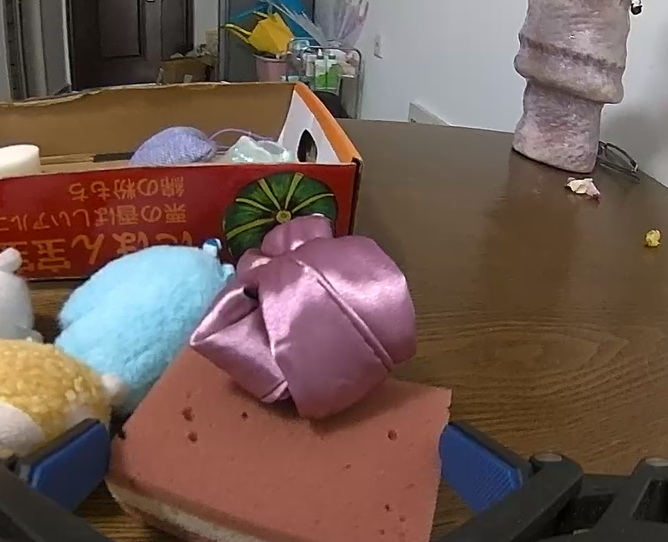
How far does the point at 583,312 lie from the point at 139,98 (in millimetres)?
393

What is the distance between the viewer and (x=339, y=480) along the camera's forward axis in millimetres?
124

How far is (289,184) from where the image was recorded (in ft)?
0.81

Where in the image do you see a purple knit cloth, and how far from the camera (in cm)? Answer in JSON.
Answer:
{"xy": [173, 145], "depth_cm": 30.6}

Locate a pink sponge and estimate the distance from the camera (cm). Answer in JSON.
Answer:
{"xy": [275, 468], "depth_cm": 12.5}

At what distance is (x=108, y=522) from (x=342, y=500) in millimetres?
85

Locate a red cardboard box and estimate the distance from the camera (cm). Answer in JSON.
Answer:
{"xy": [112, 216], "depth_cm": 23.7}

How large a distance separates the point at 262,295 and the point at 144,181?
12.7 cm

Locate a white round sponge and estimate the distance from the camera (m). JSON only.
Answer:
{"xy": [5, 161], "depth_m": 0.340}

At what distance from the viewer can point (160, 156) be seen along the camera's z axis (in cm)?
30.4

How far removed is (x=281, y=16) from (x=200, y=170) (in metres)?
2.50

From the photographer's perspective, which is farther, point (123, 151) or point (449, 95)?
point (449, 95)

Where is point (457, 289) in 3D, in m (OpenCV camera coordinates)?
(0.073, 0.010, 0.295)

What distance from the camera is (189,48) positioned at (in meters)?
4.23

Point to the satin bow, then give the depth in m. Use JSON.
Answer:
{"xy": [315, 318], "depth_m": 0.134}

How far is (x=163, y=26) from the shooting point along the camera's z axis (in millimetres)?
4044

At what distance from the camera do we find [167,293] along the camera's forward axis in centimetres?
19.2

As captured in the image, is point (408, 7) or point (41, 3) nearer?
point (408, 7)

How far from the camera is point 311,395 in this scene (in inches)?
5.16

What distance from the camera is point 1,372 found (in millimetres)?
127

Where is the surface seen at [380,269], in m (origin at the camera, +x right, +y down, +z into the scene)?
(0.013, 0.000, 0.145)

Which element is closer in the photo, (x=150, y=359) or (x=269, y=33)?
(x=150, y=359)
